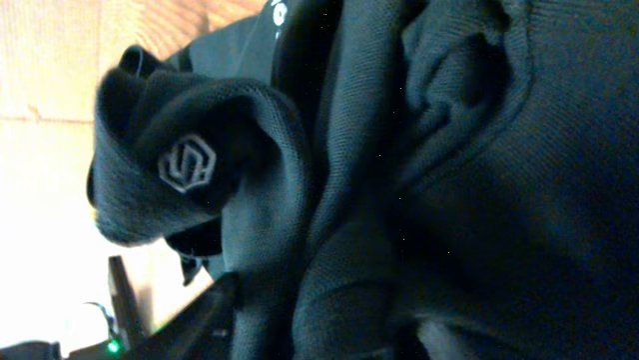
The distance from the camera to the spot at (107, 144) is 91 millimeters.
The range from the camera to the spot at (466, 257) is 95 millimeters.
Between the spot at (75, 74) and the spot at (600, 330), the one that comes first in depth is the spot at (600, 330).
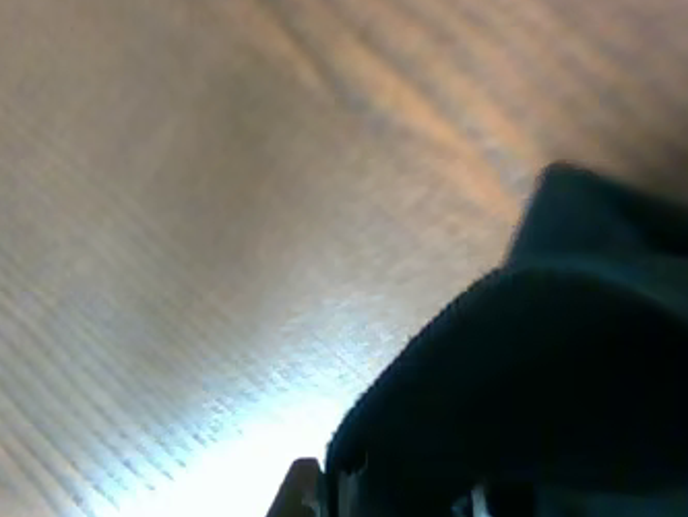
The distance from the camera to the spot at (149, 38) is 240 millimeters.
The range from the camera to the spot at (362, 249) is 226 millimeters.
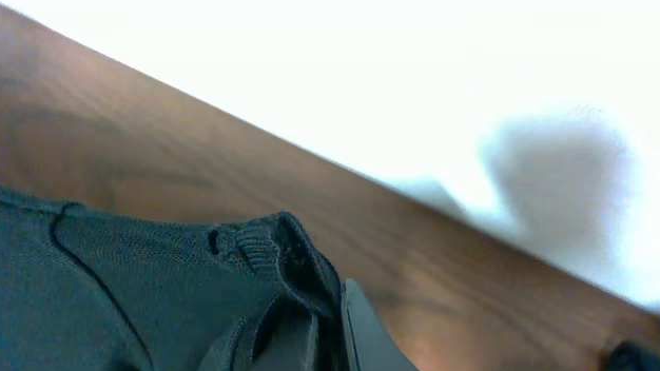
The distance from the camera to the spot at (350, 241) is 262 millimeters.
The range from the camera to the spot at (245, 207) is 273 millimeters.
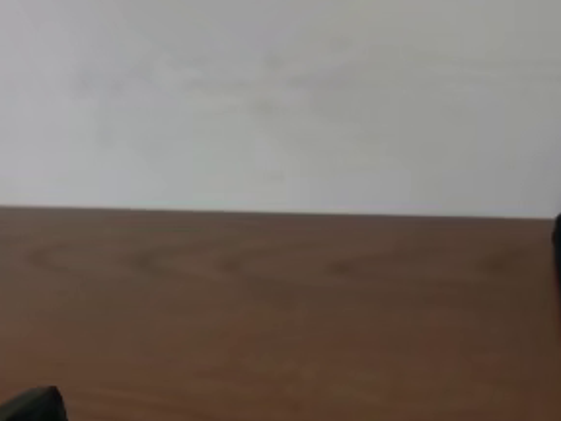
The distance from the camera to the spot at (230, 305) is 539 millimeters.
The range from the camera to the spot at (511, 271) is 522 millimeters.
